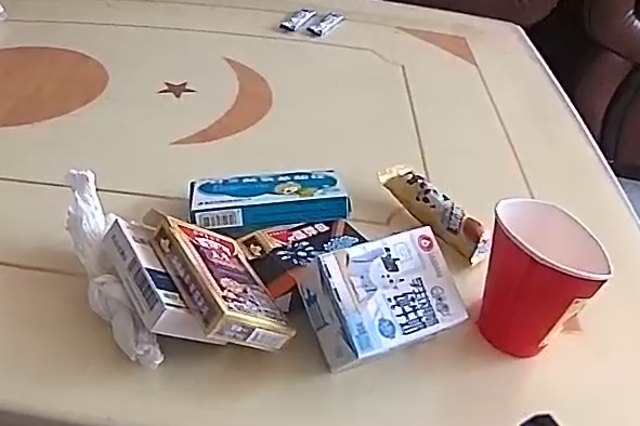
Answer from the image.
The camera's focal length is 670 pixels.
which way does the red paper cup need to move to get to the white milk carton at pixel 380,303? left or right?
left
Moving the blue box at pixel 269,198 horizontally to reach the red paper cup: right or left?
right
The red paper cup is where the snack wrapper has to end up. Which way does it move, left or right?
right
Does the snack wrapper need to move down or up in the image so that it reaches the red paper cup?
down
Is the width of the white milk carton at pixel 380,303 smaller than 10 cm?
yep
To land on the red paper cup, should the blue box at pixel 269,198 move up or down on screen?
down
